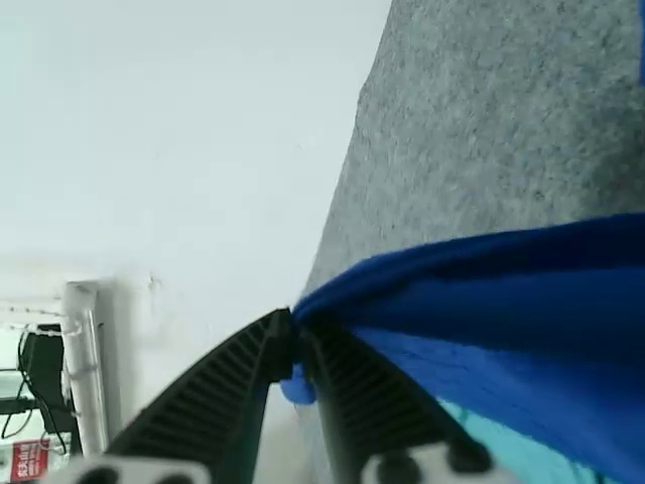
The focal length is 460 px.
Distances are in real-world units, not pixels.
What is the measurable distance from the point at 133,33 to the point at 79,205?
5.74 inches

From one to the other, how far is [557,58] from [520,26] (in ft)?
0.094

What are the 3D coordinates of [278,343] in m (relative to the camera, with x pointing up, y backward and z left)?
(-0.027, -0.119, 0.009)

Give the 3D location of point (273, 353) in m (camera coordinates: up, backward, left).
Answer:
(-0.030, -0.118, 0.010)

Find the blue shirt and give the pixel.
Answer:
[483,303]

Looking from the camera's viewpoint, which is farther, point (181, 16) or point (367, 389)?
point (181, 16)

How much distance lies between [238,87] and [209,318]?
231 millimetres

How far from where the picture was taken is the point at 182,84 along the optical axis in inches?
14.00

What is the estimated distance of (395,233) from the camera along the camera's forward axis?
0.279 m

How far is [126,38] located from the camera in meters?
0.332

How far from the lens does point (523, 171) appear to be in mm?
201

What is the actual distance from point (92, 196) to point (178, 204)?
6.9 centimetres

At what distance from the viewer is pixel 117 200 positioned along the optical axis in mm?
390

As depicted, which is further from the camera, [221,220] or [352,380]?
[221,220]

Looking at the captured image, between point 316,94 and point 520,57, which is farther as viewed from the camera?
point 316,94

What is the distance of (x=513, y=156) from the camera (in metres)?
0.207

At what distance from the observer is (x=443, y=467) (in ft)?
0.241

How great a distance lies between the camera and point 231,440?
0.084 m
